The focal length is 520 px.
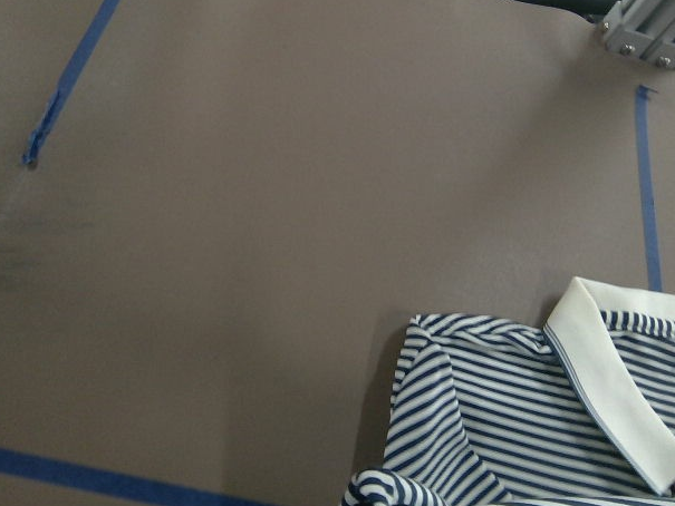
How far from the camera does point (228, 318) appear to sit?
11.10 inches

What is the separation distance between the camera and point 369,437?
0.269 m

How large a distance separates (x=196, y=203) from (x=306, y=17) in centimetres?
17.3

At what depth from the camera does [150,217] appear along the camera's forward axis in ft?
0.977

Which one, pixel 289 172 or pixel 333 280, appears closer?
pixel 333 280

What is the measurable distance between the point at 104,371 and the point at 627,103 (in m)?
0.413

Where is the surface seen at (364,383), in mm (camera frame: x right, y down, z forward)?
(15, 71, 280)

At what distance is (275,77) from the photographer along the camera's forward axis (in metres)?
0.355

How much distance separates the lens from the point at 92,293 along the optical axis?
0.903 feet

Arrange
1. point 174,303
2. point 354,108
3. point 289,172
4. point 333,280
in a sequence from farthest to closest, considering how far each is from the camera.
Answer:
point 354,108
point 289,172
point 333,280
point 174,303

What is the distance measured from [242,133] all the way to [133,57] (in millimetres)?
90

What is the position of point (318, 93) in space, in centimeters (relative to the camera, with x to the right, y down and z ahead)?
(-1.3, -10.9, 35.6)

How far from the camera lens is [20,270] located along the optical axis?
10.77 inches

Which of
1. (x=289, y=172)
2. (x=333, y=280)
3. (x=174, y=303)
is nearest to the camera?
(x=174, y=303)

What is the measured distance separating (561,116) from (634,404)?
0.691ft

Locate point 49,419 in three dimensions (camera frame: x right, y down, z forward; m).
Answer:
(-0.137, 0.079, 0.248)

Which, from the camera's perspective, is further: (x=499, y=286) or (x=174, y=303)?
(x=499, y=286)

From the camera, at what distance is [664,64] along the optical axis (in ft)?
1.381

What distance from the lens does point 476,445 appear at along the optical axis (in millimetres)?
275

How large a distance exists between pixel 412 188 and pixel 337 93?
3.42 inches

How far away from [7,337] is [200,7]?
251 mm

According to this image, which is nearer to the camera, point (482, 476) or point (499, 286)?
point (482, 476)

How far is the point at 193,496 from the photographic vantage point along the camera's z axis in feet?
0.802
